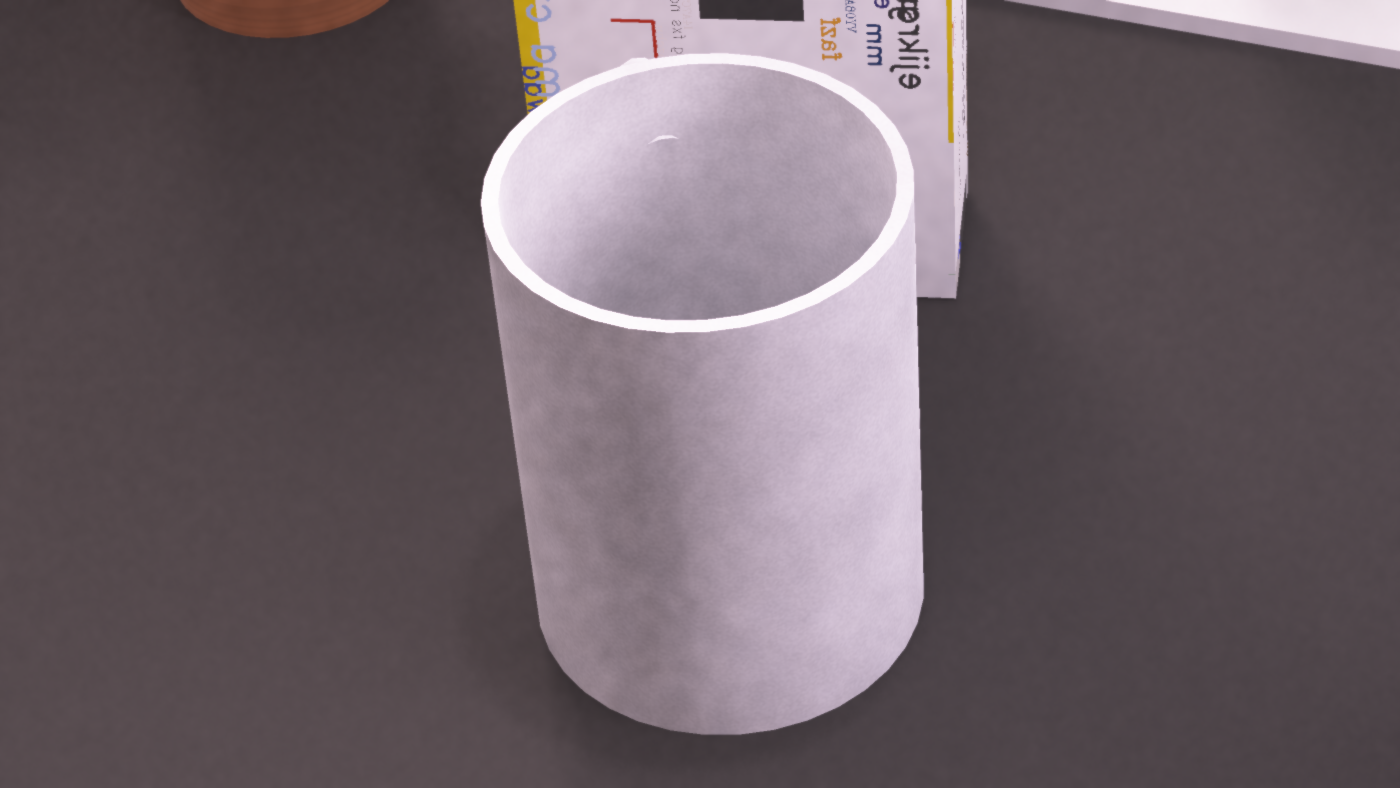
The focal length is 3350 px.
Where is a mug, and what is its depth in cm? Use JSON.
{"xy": [720, 437], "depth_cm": 59.2}
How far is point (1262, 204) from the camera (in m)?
0.751
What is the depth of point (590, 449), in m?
0.603
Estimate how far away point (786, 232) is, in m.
0.654
